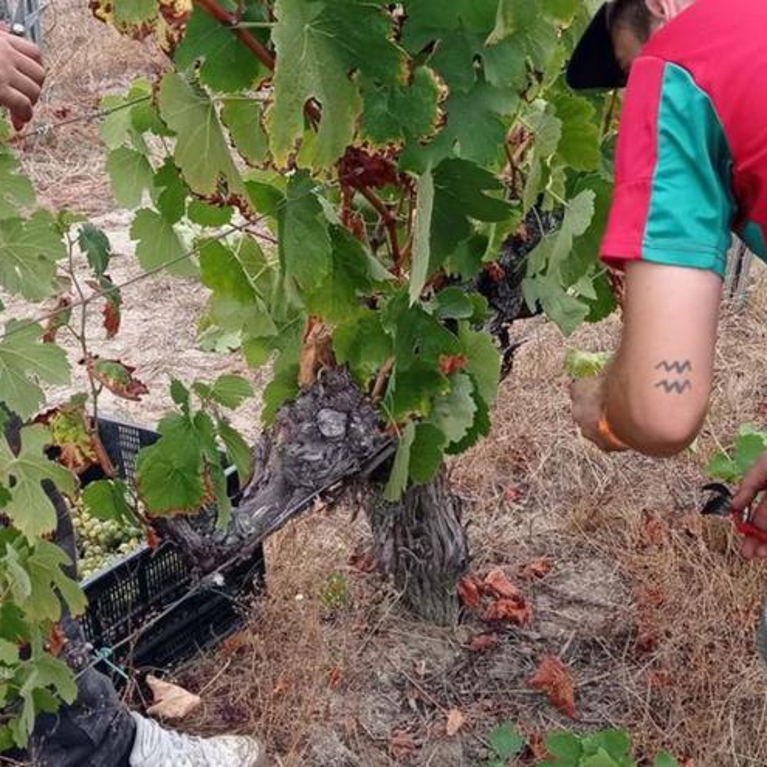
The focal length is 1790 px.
how far away is the gnarled vine trunk located at <292, 467> from the camera in this shot
Reply in plain English.
Answer: Estimated at 7.0 feet.
how far away is the black plastic crate located at <161, 586> from the camera in this shot
Reply in plain English.
Answer: Estimated at 8.4 feet.
how far away is the grapevine leaf located at <422, 237> from the camera in this shot
Reply in plain English.
Answer: Estimated at 6.1 feet.
Tell me the width of the black plastic crate located at <161, 586> in the real world. Reply in plain English.
Answer: Close to 1.1 feet.
How big is the grapevine leaf located at <422, 237> along its longest side? Reply in plain English.
Answer: I make the grapevine leaf located at <422, 237> about 0.4 feet.
